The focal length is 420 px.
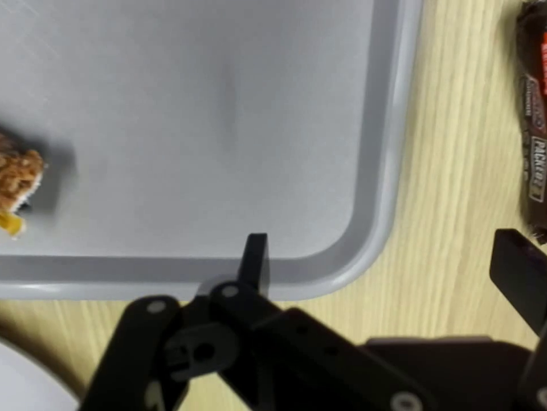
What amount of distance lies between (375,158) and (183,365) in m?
0.153

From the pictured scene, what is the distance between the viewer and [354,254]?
243 millimetres

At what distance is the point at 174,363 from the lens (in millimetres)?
113

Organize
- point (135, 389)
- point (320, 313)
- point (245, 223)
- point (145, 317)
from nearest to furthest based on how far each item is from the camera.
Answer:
point (135, 389), point (145, 317), point (245, 223), point (320, 313)

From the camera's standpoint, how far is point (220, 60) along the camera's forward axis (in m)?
0.213

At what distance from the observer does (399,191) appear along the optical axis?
9.48 inches

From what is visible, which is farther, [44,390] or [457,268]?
[44,390]

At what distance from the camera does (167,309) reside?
0.110 metres

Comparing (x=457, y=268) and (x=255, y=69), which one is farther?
(x=457, y=268)

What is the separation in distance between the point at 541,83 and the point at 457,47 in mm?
45

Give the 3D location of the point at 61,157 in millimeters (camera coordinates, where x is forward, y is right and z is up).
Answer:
(232, -113, 26)

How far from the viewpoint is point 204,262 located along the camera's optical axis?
25.4 cm

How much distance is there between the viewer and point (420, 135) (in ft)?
0.744

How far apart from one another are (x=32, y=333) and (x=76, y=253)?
7.1 cm

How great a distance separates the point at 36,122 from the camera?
0.225m

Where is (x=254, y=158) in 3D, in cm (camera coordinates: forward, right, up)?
(23.3, -1.0, 2.6)

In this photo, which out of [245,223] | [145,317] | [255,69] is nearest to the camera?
[145,317]

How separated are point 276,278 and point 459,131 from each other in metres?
0.134

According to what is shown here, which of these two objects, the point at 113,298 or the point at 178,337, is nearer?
the point at 178,337

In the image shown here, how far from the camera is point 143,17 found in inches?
8.10

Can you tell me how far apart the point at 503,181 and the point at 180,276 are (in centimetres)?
19.7

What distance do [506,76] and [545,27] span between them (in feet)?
0.095

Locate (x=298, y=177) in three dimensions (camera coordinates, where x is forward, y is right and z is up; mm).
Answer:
(237, 15, 16)
